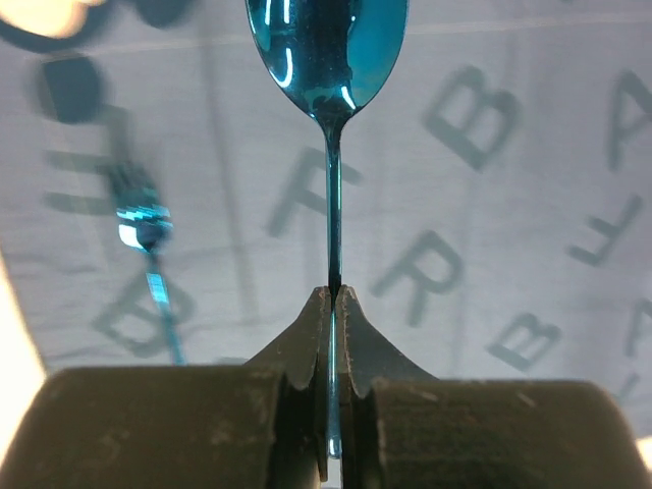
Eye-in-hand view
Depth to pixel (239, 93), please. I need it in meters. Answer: 0.204 m
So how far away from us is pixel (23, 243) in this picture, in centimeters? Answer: 21.2 cm
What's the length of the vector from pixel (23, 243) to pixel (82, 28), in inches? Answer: 4.6 in
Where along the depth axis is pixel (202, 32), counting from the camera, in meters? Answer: 0.191 m
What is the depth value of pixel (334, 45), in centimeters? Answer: 10.7 cm
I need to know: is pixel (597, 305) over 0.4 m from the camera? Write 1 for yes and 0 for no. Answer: 0
